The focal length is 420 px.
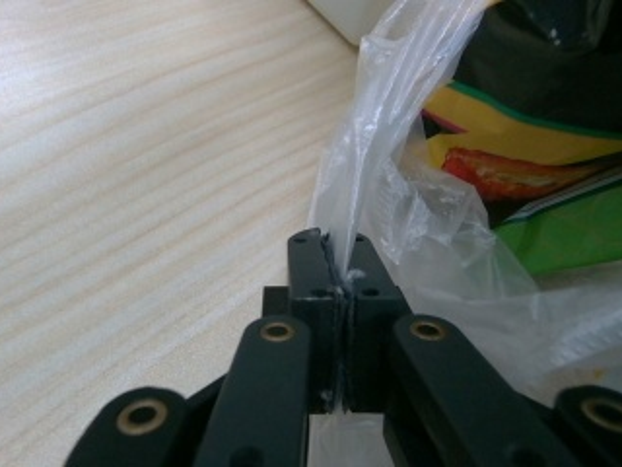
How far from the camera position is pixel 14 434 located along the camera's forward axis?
0.328 feet

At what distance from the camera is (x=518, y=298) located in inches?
5.31

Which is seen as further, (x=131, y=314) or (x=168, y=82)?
(x=168, y=82)

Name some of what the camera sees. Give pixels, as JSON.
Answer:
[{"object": "clear crinkled plastic bag", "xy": [422, 242]}]

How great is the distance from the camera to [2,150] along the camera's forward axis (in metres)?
0.137

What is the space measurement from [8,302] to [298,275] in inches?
3.45

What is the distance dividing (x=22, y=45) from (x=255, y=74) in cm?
9.3

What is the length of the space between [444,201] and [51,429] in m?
0.130

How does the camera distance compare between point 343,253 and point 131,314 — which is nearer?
point 343,253

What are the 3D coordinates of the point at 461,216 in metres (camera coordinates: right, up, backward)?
(0.049, 0.005, -0.140)

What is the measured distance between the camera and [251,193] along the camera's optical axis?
5.85 inches

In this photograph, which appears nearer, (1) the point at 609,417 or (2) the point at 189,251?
(1) the point at 609,417

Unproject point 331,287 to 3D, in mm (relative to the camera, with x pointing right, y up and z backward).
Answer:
(4, -11, -83)

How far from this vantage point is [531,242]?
13.2cm

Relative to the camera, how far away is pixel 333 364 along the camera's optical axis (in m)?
0.082

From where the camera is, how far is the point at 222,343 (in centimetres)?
12.1

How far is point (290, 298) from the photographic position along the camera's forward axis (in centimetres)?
8.0

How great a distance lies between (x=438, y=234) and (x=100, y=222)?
109mm
